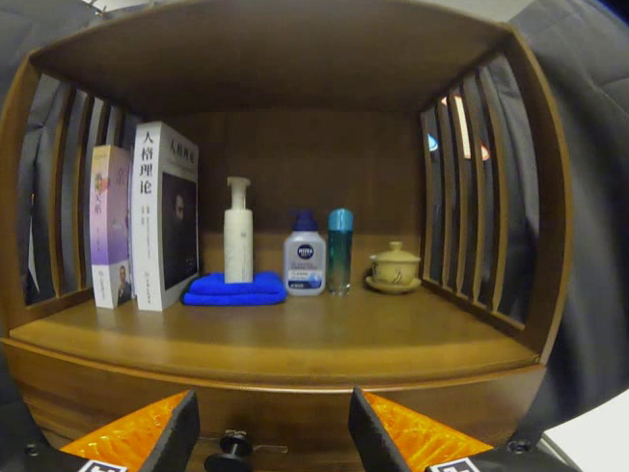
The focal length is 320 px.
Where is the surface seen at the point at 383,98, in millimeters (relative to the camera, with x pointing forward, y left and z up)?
(497, -125, 276)

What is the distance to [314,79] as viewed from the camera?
1.426ft

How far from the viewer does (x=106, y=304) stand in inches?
13.42

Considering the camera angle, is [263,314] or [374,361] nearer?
[374,361]

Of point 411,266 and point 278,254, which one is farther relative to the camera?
point 278,254

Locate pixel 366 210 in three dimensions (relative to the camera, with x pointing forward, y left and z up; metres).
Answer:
(0.567, -0.094, 0.053)

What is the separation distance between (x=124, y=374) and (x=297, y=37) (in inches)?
17.33

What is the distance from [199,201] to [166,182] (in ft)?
0.581

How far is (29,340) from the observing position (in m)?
0.205

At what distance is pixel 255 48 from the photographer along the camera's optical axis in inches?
13.07

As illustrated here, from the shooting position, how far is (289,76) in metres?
0.422

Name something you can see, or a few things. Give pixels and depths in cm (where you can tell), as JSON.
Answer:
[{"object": "white pump bottle", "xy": [237, 235], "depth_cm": 45.4}, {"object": "folded blue cloth", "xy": [234, 290], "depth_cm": 39.7}, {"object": "white sheet", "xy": [628, 432]}, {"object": "lidded cup", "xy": [395, 266], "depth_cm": 46.6}, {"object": "teal bottle", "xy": [340, 249], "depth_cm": 46.8}, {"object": "white-and-blue bottle", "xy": [305, 263], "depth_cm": 44.7}]

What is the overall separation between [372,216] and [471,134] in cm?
25.4

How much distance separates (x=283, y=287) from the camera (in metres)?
0.417

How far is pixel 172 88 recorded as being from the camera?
42.1cm

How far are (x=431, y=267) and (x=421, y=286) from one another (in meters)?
0.041

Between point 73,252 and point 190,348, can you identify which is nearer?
point 190,348

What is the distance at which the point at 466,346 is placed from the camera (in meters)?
0.259
